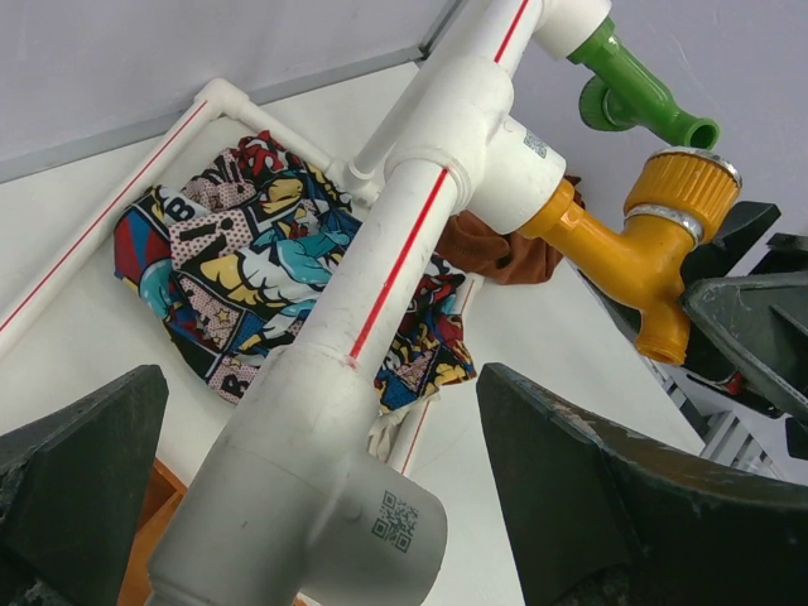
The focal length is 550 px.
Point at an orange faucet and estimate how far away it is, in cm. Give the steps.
Location: (688, 183)
Edges: (603, 291), (730, 164)
Span in pixels = sqrt((730 - 603)**2 + (291 - 164)**2) = 180 px
Real span ~ 7.0 cm
Distance from the camera = focal length * real span / span in pixels = 550 * 7.0 / 180 = 21.4 cm
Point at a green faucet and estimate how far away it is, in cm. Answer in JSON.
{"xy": [625, 100], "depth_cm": 31.3}
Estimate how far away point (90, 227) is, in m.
0.519
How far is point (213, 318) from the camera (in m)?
0.511
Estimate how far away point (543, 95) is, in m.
0.801
